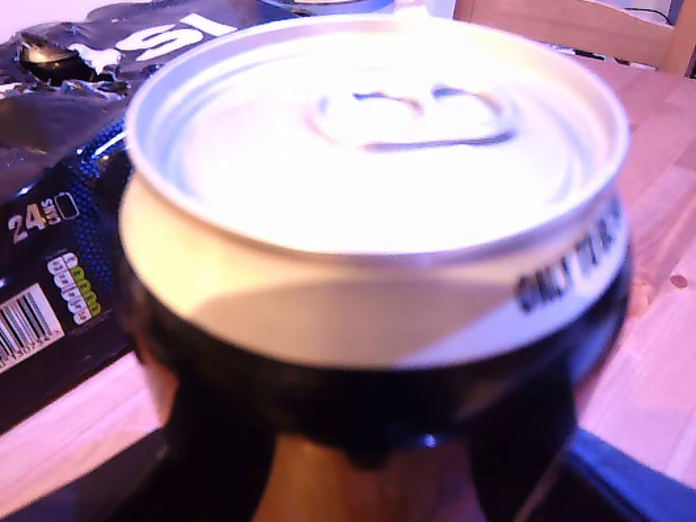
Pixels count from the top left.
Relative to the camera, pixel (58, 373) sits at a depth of 32.0 centimetres.
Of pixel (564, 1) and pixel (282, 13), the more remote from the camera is pixel (564, 1).
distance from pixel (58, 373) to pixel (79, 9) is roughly 36.7 centimetres
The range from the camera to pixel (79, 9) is 53.7 centimetres.
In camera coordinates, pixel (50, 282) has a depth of 30.0 centimetres.
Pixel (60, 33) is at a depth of 45.2 centimetres.
